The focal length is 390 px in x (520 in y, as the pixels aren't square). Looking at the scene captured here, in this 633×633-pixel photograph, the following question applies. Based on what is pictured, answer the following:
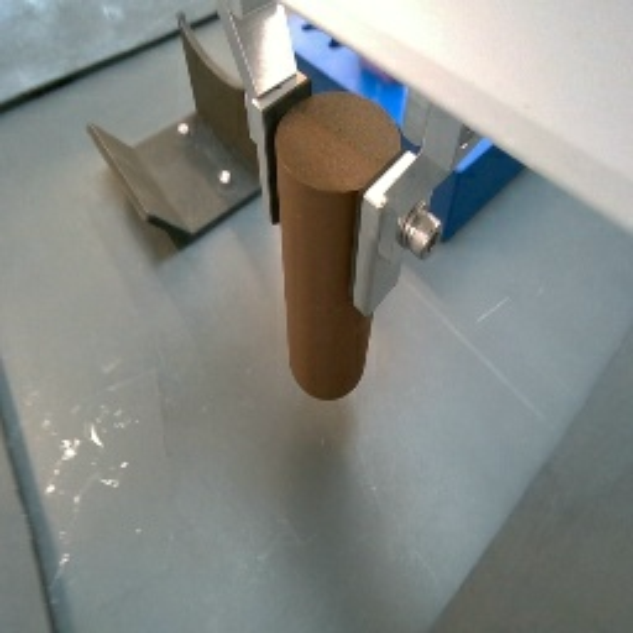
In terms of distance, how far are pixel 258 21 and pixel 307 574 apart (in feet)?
0.595

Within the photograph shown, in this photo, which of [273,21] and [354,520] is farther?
[354,520]

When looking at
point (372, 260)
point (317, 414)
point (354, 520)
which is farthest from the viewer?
point (317, 414)

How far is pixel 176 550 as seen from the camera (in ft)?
0.653

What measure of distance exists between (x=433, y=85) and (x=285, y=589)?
7.13 inches

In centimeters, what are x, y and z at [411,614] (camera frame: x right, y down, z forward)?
(4.8, 10.6, 18.1)

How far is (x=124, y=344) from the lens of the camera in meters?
0.262

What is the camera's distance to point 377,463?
21.7 centimetres

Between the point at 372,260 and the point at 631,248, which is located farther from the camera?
the point at 631,248

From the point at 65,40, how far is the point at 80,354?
33.2cm

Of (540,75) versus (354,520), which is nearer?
(540,75)

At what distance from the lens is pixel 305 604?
185 mm

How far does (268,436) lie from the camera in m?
0.227

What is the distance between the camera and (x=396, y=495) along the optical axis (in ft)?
0.682

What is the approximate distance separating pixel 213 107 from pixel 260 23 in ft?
0.814

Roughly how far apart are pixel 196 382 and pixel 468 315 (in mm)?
184

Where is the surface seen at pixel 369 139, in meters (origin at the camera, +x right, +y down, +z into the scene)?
(0.019, -0.041, 0.120)

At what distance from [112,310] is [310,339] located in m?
0.185

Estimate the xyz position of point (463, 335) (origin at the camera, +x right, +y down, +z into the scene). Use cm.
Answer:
(10.2, 0.9, 25.5)

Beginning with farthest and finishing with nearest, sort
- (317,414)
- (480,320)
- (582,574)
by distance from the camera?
(480,320) → (317,414) → (582,574)

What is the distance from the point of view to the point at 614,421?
0.652ft

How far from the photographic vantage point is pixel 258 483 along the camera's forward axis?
21.4 centimetres

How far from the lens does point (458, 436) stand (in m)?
0.222
